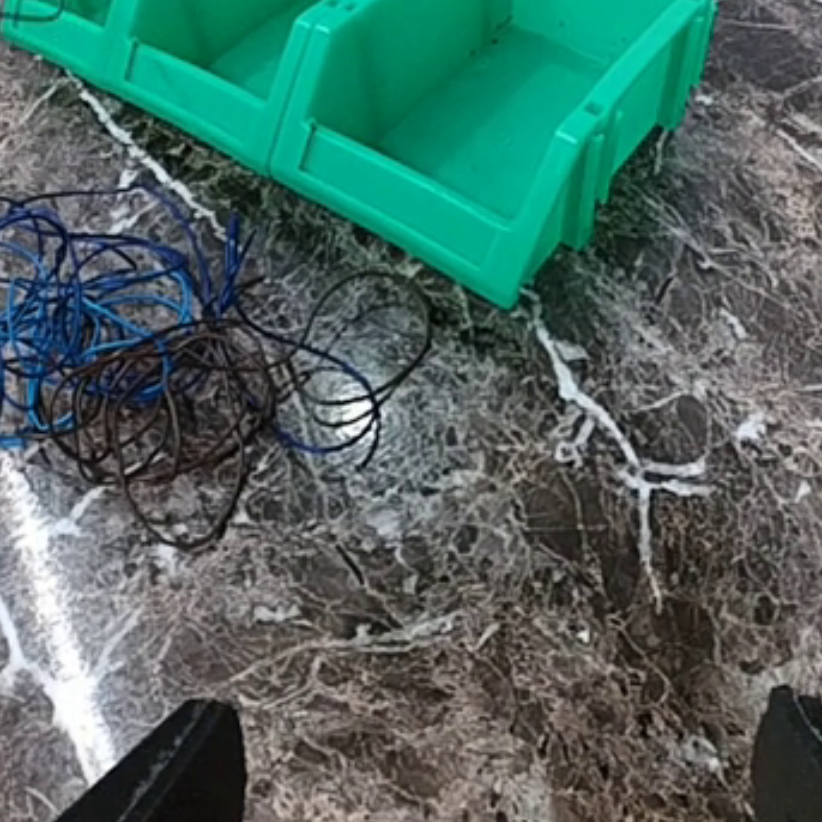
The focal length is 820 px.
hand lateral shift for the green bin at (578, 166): 3 centimeters right
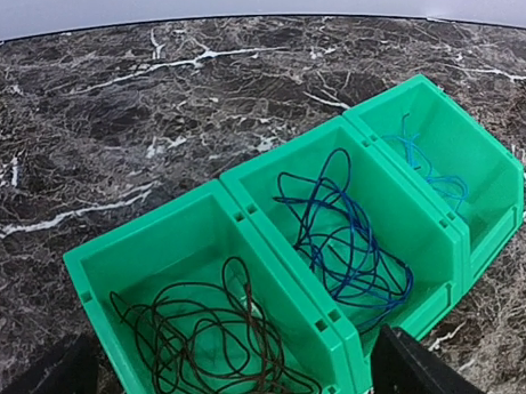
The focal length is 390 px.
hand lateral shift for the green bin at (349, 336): 7 centimeters right
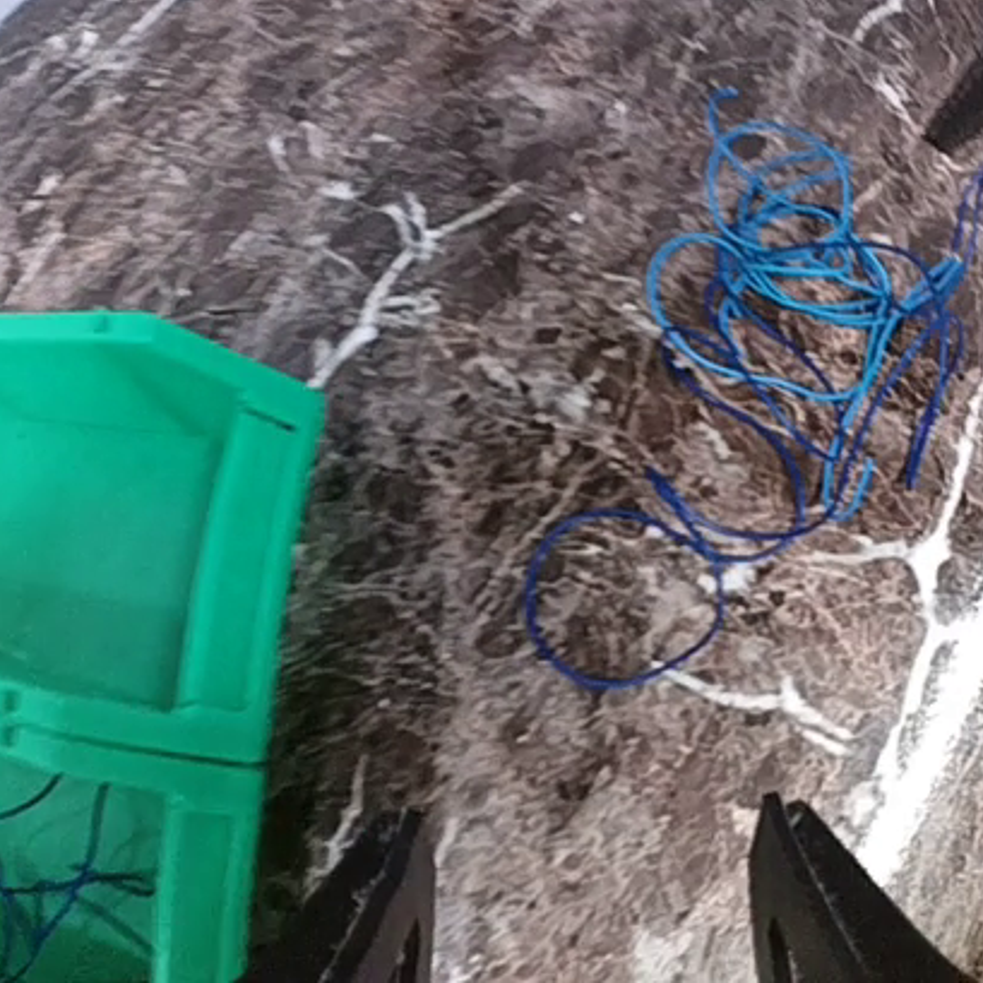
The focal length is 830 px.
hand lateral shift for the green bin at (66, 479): 20 centimeters left
